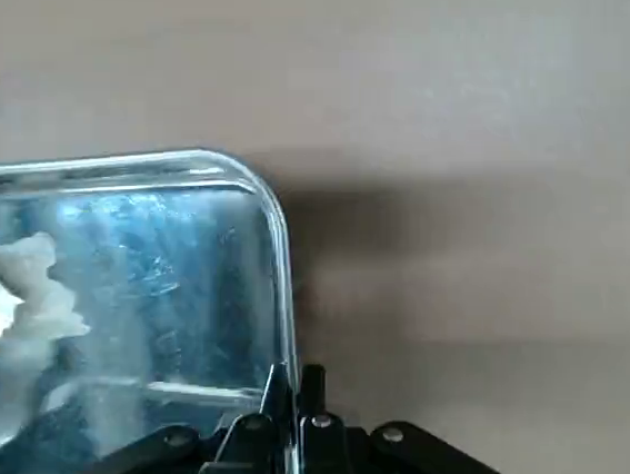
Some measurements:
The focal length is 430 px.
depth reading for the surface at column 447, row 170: 15 cm
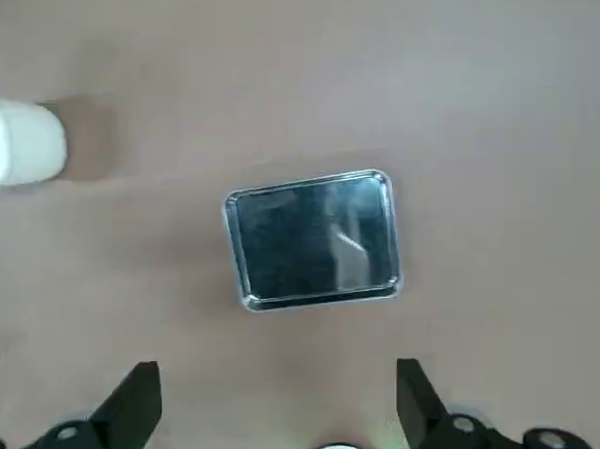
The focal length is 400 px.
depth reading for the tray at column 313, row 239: 64 cm
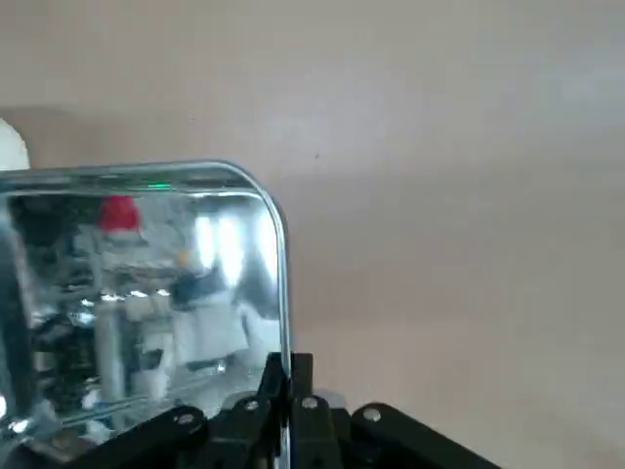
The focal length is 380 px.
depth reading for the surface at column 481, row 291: 64 cm
